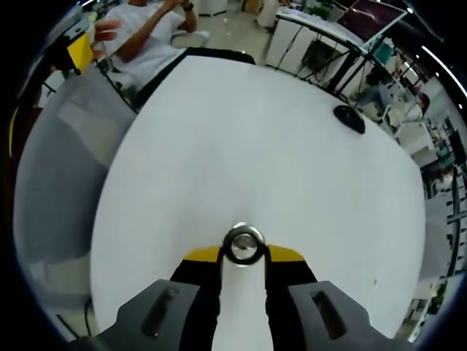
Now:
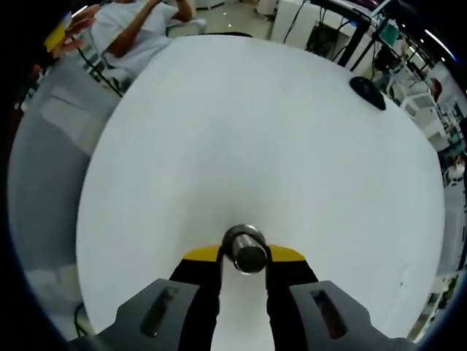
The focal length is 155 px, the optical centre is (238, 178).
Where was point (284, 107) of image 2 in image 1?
[274, 136]
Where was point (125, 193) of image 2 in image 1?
[146, 199]
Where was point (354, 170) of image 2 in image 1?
[327, 187]
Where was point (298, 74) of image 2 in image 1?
[288, 104]
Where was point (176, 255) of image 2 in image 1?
[190, 248]
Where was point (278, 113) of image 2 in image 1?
[269, 141]
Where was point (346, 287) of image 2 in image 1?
[321, 277]
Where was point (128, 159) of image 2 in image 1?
[147, 171]
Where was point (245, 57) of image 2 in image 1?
[245, 86]
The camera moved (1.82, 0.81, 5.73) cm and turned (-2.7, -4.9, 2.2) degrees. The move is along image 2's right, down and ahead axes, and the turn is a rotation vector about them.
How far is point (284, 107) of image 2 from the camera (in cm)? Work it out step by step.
Match in image 1: (274, 136)
Lens distortion: too large to triangulate
Estimated depth ≈ 18.1 cm
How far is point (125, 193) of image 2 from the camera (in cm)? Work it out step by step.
Match in image 1: (146, 199)
Lens distortion: too large to triangulate
Estimated depth ≈ 14.4 cm
